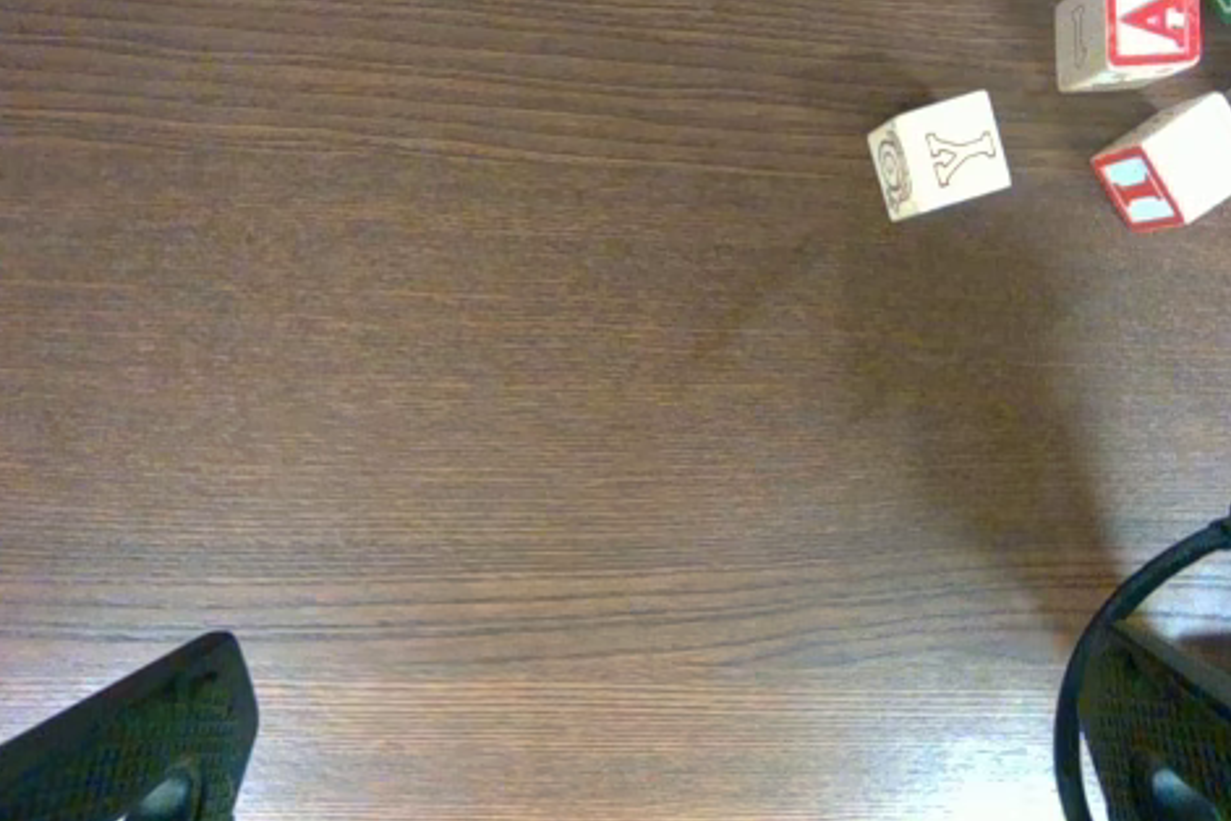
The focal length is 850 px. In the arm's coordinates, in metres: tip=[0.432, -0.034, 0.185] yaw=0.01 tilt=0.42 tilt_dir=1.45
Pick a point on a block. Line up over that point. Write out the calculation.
Block: pixel (942, 163)
Where the gripper would land: (639, 451)
Error right in the picture ≈ 0.091 m
Error up in the picture ≈ 0.092 m
Picture right, in the arm's axes = (cos(yaw), sin(yaw)) = (cos(0.01), sin(0.01)) = (1.000, 0.010)
Picture up, in the arm's axes = (-sin(yaw), cos(yaw)) = (-0.010, 1.000)
Move = error right · picture right + error up · picture up = 0.091 · (1.000, 0.010) + 0.092 · (-0.010, 1.000) = (0.090, 0.093) m
New position = tip + move = (0.432, -0.034) + (0.090, 0.093) = (0.522, 0.059) m
Length of the move = √(0.090² + 0.093²) = 0.129 m
Already lined up (within 0.02 m)? 0.129 ≥ 0.02, so no
